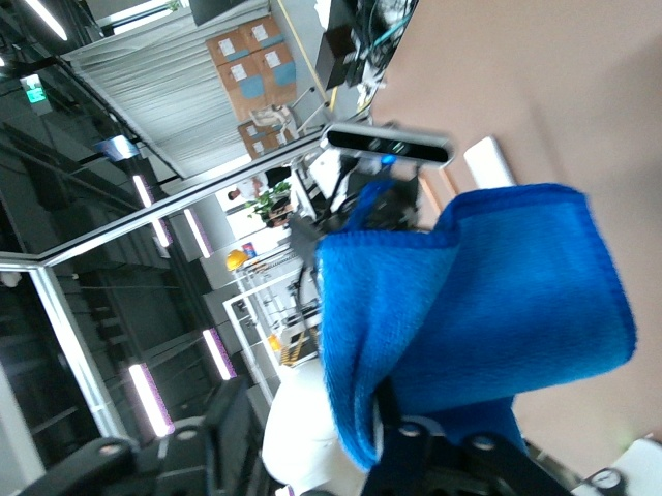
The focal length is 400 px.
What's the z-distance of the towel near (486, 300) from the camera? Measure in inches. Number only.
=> 6.0
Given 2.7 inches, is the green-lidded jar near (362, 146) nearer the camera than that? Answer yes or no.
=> Not in view
